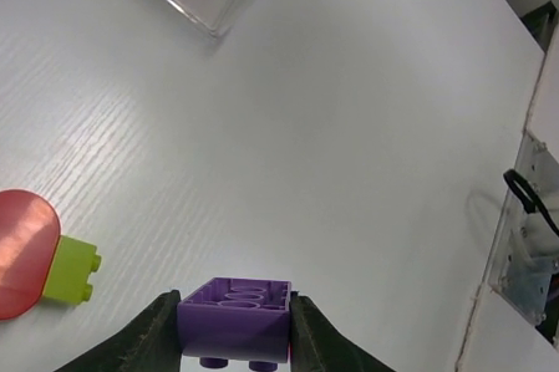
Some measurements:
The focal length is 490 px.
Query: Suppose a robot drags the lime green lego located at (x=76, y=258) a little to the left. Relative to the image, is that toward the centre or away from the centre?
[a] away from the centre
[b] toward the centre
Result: [a]
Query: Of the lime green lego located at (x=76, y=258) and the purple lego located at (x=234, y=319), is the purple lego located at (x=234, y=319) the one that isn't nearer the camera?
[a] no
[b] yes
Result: [a]
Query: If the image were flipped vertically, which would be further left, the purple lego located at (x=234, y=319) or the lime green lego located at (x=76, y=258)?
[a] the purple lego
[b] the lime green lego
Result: [b]
